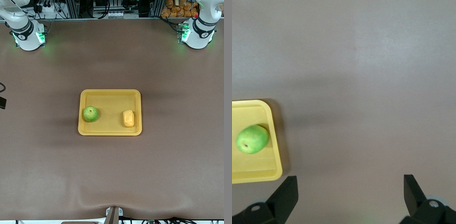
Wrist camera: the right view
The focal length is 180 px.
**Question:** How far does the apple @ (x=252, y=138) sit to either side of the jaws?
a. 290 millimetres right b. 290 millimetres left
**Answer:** b

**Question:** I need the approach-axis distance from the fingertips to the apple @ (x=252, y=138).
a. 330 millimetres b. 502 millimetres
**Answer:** a

